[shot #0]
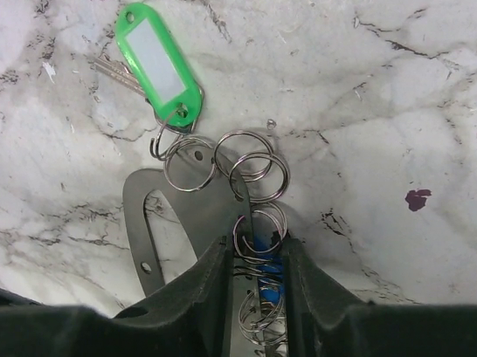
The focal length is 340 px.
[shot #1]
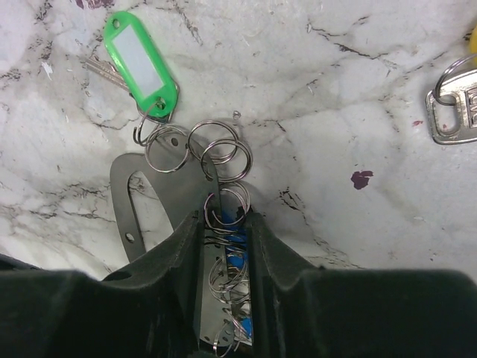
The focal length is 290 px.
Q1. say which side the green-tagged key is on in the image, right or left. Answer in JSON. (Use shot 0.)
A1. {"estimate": "left"}

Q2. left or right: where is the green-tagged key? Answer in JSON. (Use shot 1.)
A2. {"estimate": "left"}

